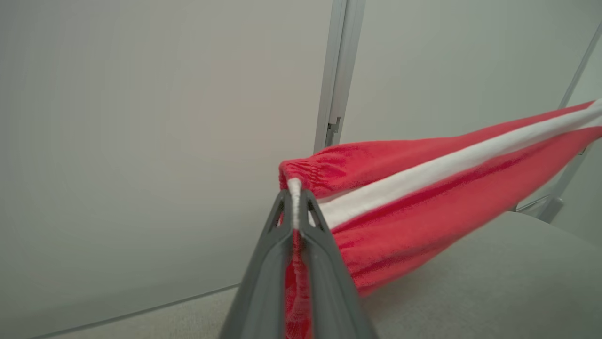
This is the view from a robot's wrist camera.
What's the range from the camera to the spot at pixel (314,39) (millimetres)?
Approximately 364 mm.
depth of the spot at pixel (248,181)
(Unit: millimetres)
430 mm.
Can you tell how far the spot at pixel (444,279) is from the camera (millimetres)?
That's 315 mm.
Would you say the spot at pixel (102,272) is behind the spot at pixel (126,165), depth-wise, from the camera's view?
Yes.
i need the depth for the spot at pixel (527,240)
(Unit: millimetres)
Depth: 442 mm.
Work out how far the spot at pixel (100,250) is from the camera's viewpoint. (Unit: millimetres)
Maybe 375 mm.
